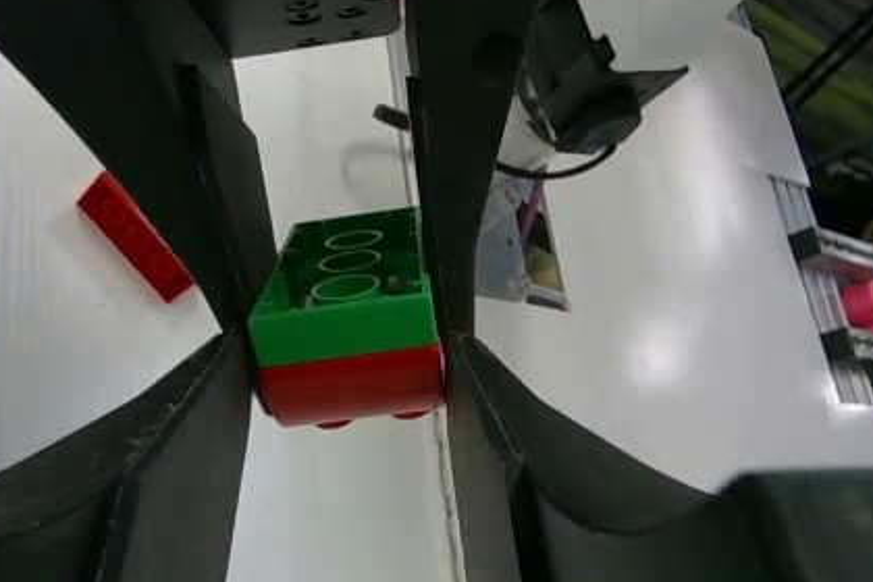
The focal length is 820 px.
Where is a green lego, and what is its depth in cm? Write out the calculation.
Position in the image: (346, 294)
Opposite edges: (260, 299), (425, 275)
Apparent size = sqrt((425 - 260)^2 + (299 - 275)^2) = 167 px
Real size: about 3.1 cm
Depth = focal length * real size / apparent size = 820 * 3.1 / 167 = 15.2 cm
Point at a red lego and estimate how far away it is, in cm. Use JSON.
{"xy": [327, 393], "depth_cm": 14.8}
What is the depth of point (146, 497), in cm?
8.6
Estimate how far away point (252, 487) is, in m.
0.37
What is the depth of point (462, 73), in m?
0.12
